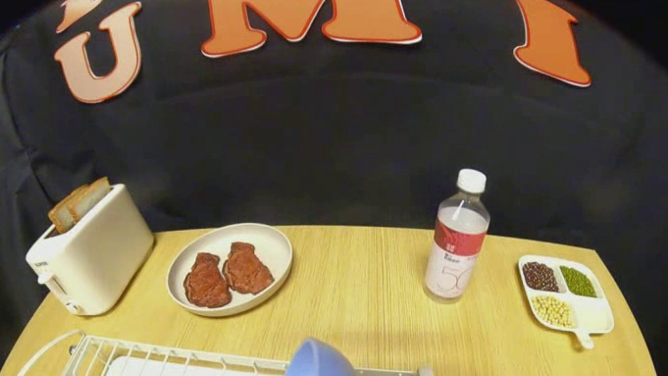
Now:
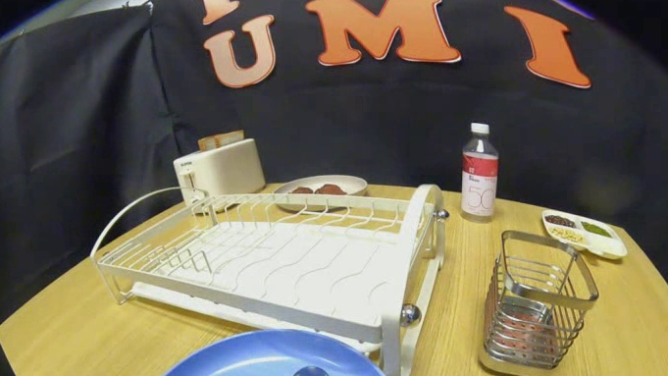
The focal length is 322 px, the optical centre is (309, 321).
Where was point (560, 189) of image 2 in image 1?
[535, 212]
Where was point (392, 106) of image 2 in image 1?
[313, 108]
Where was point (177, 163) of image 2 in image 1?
[33, 259]
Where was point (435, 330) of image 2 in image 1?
out of view
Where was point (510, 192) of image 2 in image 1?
hidden
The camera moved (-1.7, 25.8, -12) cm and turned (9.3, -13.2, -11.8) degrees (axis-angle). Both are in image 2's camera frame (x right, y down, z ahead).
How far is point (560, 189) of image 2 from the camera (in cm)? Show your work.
Same point in image 1: (535, 212)
Lens distortion: too large to triangulate
Depth ≈ 46.5 cm
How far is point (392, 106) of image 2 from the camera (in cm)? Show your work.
Same point in image 1: (313, 108)
Lens distortion: too large to triangulate
Depth ≈ 54.0 cm
